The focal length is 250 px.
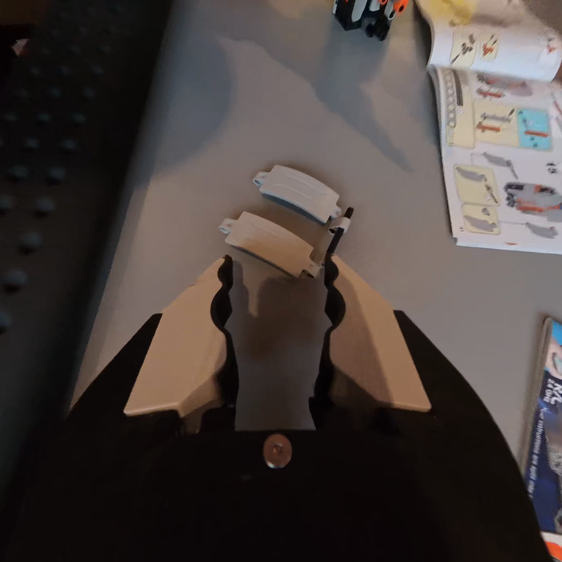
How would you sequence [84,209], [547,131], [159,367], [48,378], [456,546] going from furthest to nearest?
[547,131], [84,209], [48,378], [159,367], [456,546]

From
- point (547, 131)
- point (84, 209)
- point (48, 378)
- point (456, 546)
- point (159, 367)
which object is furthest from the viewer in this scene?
point (547, 131)

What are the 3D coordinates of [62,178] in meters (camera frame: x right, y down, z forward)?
(-0.131, -0.061, 0.149)

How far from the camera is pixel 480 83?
220 mm

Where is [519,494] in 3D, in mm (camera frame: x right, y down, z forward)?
(46, 41, 48)

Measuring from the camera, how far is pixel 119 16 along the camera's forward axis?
19.2cm

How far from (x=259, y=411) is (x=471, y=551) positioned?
114 mm

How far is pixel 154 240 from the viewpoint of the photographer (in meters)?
0.165

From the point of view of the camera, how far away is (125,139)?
0.555 feet

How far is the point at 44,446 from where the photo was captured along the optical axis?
122 millimetres

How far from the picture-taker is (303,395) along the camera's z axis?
144mm

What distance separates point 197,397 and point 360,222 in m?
0.158

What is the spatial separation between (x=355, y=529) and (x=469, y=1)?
45.7 cm

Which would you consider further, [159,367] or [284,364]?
[284,364]

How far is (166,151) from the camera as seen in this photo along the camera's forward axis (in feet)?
0.610

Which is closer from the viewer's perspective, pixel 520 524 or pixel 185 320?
pixel 520 524

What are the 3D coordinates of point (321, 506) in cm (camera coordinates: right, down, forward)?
(0.7, 3.9, 4.3)

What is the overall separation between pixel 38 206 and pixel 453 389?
0.697 ft

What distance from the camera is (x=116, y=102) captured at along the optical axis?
0.559ft

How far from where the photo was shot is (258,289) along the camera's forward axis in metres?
0.160

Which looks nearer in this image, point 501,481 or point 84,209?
point 501,481

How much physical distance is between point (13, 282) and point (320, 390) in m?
0.174

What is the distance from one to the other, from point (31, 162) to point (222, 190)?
0.113 m
